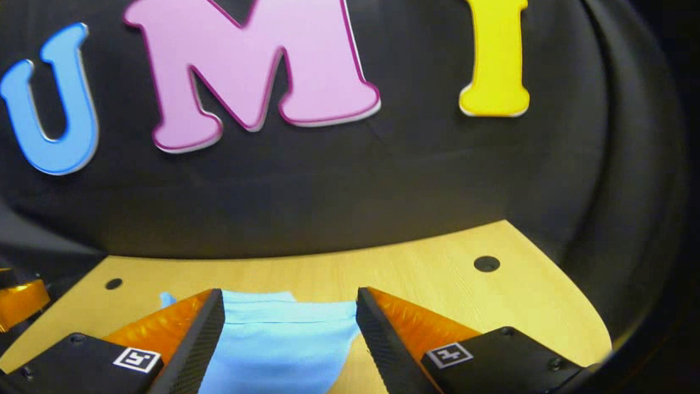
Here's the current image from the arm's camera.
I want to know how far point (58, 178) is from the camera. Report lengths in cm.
Approx. 31.5 centimetres.
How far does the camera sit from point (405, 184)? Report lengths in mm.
Approx. 477 millimetres.
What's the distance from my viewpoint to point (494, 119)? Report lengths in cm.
Approx. 43.5 centimetres.
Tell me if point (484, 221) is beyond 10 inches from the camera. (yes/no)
Yes.
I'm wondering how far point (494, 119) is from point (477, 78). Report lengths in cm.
Approx. 9.3 centimetres.
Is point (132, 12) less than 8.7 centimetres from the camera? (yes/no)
No.
